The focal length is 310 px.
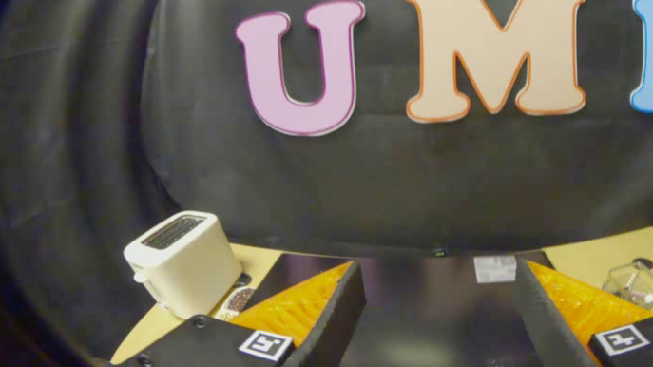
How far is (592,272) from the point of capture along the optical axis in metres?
0.426

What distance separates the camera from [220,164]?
778 millimetres

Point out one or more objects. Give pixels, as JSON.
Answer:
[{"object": "white pop-up toaster", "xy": [182, 261]}, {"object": "toaster oven", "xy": [437, 321]}, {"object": "clear glass jar", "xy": [633, 282]}, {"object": "small white label", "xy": [494, 268]}]

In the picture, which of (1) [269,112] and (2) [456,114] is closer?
(2) [456,114]

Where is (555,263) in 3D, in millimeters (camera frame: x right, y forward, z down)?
(441, 493, 212)

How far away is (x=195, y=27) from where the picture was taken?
2.142 feet

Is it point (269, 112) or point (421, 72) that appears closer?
point (421, 72)

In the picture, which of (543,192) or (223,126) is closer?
(543,192)

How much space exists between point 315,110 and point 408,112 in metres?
0.191

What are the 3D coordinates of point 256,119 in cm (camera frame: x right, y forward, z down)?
(-16.6, 68.4, -15.5)

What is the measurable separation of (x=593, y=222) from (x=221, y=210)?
954mm

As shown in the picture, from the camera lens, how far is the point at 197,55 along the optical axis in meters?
0.680

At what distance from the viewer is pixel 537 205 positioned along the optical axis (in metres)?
0.551

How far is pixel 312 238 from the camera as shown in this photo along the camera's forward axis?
0.779 m

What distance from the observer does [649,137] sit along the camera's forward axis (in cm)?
38.5

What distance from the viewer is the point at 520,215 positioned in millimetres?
574

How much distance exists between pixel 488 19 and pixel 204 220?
681mm

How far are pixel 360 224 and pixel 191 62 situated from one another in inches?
24.47
